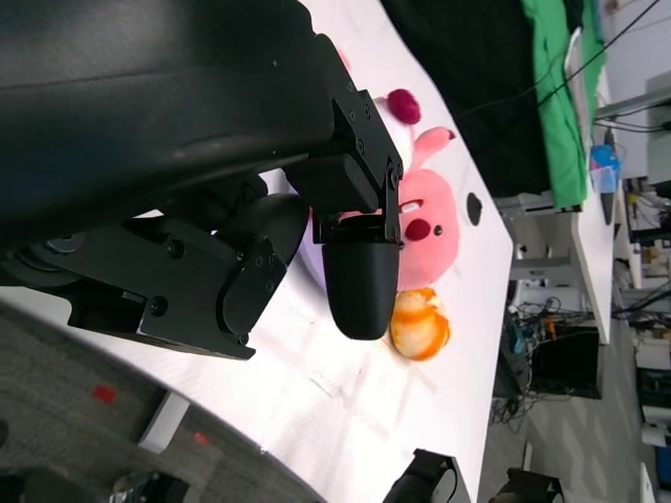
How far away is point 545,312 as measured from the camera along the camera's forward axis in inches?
98.89

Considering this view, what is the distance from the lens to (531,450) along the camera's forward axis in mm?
2844

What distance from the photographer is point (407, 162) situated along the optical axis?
1.220 ft

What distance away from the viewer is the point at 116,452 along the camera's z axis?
0.942 metres

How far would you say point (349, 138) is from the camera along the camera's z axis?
0.120 m

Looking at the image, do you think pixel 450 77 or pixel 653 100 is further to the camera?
pixel 653 100

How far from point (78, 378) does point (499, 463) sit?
93.57 inches

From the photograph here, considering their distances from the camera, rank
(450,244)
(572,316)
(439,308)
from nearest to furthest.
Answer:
(450,244)
(439,308)
(572,316)

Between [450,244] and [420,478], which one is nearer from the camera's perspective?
[420,478]

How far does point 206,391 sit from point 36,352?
2.527ft

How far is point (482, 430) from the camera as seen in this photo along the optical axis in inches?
26.62

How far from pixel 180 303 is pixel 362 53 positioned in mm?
485

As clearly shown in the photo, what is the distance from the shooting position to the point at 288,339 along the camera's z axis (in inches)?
14.54

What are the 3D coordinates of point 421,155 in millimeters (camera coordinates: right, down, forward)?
(78, -93, 400)

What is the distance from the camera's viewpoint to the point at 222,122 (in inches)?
2.69

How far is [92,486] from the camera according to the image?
35.50 inches

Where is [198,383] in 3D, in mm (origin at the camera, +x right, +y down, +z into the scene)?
(-103, 95, 298)

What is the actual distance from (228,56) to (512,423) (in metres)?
3.015

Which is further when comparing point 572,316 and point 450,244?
point 572,316

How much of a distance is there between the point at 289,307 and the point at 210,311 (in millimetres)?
280

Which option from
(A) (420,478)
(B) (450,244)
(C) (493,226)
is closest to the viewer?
(A) (420,478)

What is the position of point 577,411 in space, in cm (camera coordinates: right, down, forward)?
(214.2, 145.4, 374.0)

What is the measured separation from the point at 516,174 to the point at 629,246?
2.093 meters
